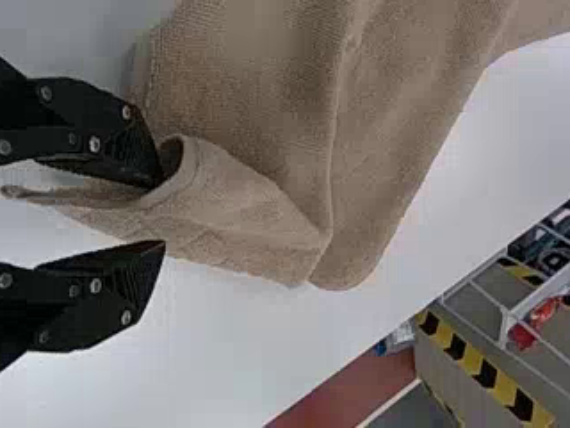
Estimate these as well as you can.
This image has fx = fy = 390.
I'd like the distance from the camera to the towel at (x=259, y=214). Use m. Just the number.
0.246
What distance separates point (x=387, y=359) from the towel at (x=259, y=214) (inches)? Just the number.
94.2
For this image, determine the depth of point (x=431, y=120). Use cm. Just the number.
33.8
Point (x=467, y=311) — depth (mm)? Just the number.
2123
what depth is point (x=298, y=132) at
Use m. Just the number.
0.280
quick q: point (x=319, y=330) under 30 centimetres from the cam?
no
